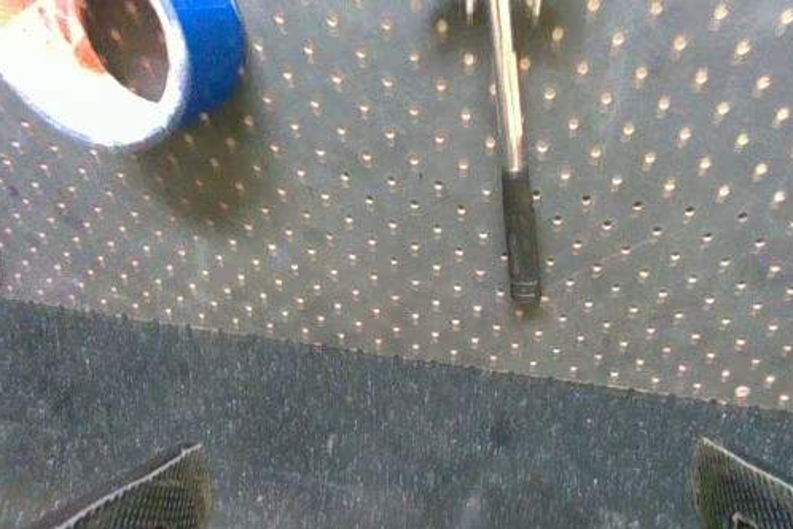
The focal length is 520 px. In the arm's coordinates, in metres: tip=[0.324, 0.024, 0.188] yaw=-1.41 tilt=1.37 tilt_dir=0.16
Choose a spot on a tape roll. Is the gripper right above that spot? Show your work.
Tape roll: pixel (112, 56)
Where the gripper would land: below the image
Error right in the image ~ -0.177 m
Error up in the image ~ 0.220 m
Image right, in the arm's axes = (cos(yaw), sin(yaw)) = (cos(-1.41), sin(-1.41)) = (0.160, -0.987)
Image up, in the arm's axes = (-sin(yaw), cos(yaw)) = (0.987, 0.160)
Move = error right * image right + error up * image up = -0.177 * (0.160, -0.987) + 0.220 * (0.987, 0.160) = (0.189, 0.210) m
Target = tip + move = (0.324, 0.024) + (0.189, 0.210) = (0.513, 0.234) m
Distance to move = sqrt(0.189**2 + 0.210**2) = 0.283 m
Lined up (within 0.02 m)? 0.283 >= 0.02, so no
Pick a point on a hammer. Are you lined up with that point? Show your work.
Hammer: pixel (510, 160)
Where the gripper would land: below the image
Error right in the image ~ 0.026 m
Error up in the image ~ 0.178 m
Image right, in the arm's axes = (cos(yaw), sin(yaw)) = (cos(-1.41), sin(-1.41)) = (0.160, -0.987)
Image up, in the arm's axes = (-sin(yaw), cos(yaw)) = (0.987, 0.160)
Move = error right * image right + error up * image up = 0.026 * (0.160, -0.987) + 0.178 * (0.987, 0.160) = (0.180, 0.003) m
Target = tip + move = (0.324, 0.024) + (0.180, 0.003) = (0.504, 0.027) m
Distance to move = sqrt(0.180**2 + 0.003**2) = 0.180 m
Lined up (within 0.02 m)? 0.180 >= 0.02, so no
